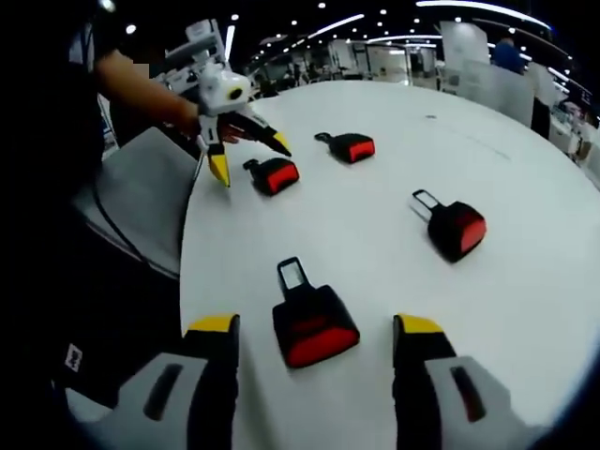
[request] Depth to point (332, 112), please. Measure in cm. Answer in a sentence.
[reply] Along the camera's viewing axis, point (332, 112) is 51.0 centimetres out.
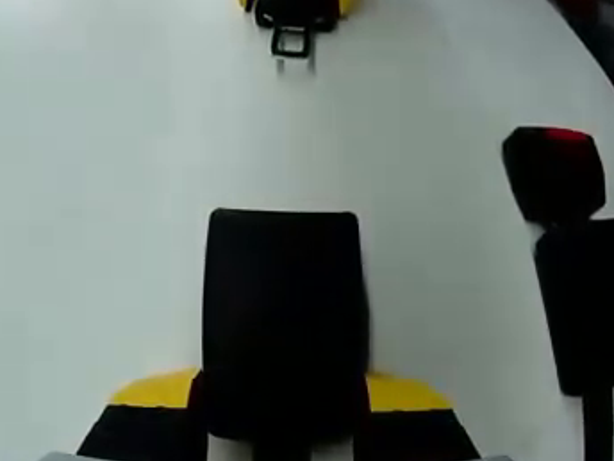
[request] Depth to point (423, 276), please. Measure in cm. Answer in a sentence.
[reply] Along the camera's viewing axis, point (423, 276) is 14.9 centimetres out.
